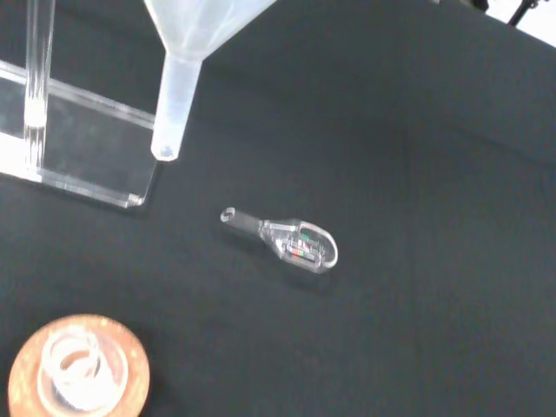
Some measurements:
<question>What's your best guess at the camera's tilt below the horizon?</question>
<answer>Approx. 48°</answer>
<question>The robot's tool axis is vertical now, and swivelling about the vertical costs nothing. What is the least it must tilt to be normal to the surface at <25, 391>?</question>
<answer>Approx. 28°</answer>
